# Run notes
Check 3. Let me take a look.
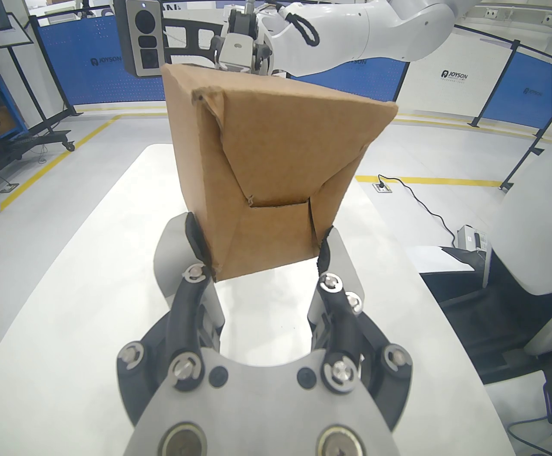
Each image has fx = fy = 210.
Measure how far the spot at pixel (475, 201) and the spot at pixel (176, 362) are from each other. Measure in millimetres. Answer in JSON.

{"answer_mm": 2328}

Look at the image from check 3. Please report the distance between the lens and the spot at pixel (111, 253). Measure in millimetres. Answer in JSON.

{"answer_mm": 335}

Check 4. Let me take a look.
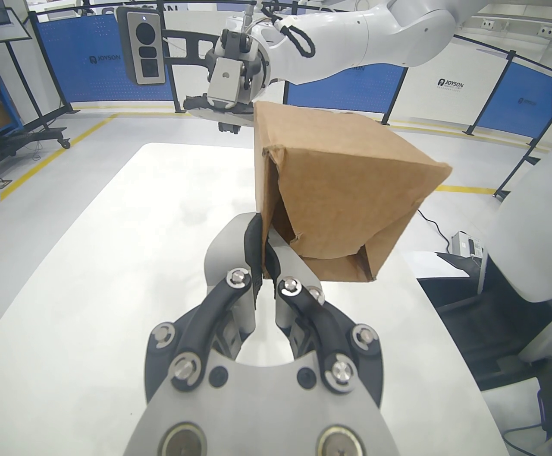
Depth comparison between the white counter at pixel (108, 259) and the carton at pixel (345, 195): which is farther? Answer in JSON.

{"answer": "white counter"}

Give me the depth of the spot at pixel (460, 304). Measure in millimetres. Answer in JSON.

{"answer_mm": 585}

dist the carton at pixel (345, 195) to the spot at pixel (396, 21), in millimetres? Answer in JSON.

{"answer_mm": 368}

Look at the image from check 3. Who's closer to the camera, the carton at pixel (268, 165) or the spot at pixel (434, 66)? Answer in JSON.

{"answer": "carton at pixel (268, 165)"}

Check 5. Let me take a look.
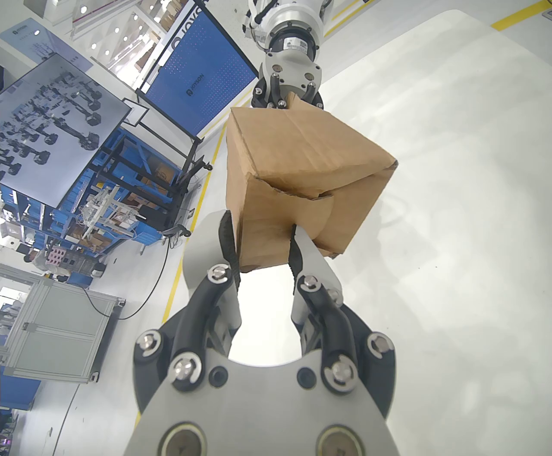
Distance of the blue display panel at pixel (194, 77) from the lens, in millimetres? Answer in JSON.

{"answer_mm": 2730}

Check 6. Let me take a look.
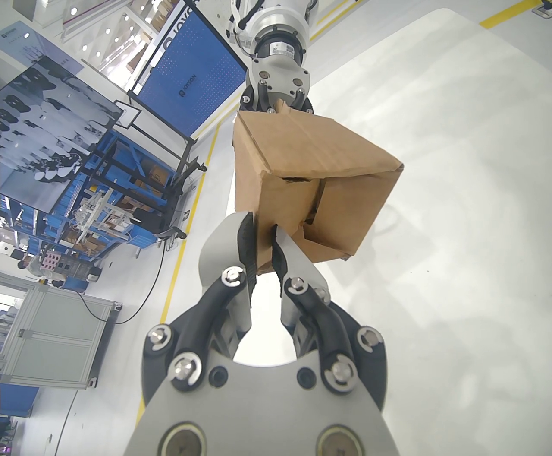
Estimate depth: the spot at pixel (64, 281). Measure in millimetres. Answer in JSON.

{"answer_mm": 4139}

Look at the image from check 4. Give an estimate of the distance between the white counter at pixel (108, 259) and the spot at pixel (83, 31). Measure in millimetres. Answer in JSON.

{"answer_mm": 3394}

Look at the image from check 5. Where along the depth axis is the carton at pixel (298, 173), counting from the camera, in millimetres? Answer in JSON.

{"answer_mm": 99}

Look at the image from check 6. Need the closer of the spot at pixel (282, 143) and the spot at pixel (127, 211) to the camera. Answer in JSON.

{"answer": "spot at pixel (282, 143)"}

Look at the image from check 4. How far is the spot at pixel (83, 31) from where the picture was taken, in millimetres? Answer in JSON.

{"answer_mm": 2042}

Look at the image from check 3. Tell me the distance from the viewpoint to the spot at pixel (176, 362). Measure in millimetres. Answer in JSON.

{"answer_mm": 59}

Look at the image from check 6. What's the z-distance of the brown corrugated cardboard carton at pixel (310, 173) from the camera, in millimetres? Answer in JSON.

{"answer_mm": 104}

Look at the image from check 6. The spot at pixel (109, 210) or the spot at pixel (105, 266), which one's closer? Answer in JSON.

{"answer": "spot at pixel (109, 210)"}

